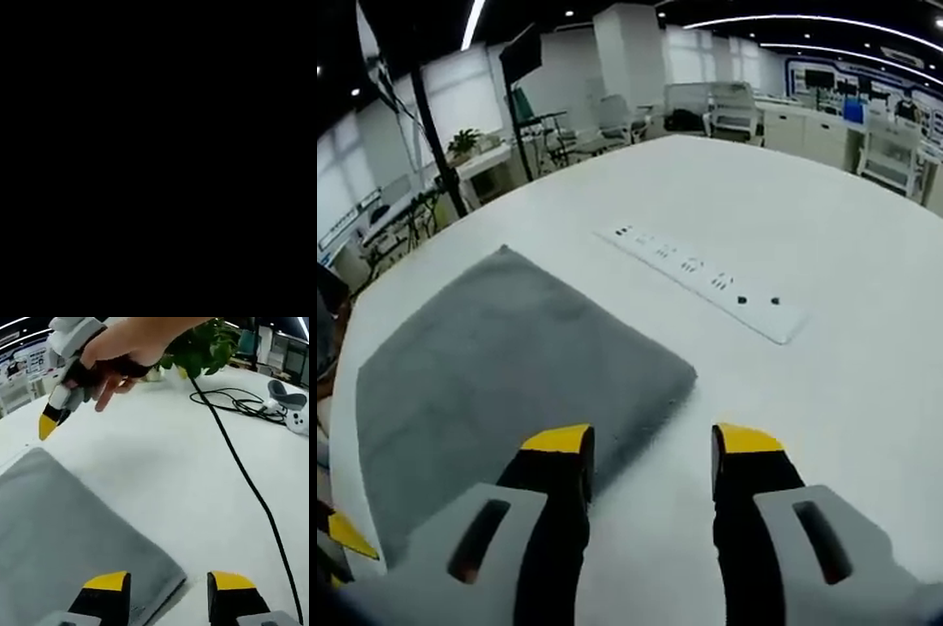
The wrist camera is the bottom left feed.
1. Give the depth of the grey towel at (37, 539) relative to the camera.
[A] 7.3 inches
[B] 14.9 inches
A
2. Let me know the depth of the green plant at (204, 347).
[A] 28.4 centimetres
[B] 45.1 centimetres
B
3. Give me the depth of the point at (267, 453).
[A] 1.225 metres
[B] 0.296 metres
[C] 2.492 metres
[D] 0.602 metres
B
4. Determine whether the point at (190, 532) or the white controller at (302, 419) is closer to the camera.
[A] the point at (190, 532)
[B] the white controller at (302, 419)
A
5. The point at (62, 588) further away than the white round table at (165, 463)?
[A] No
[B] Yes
A
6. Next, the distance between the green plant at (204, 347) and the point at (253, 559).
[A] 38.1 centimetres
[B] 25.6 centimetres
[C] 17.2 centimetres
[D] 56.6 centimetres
D
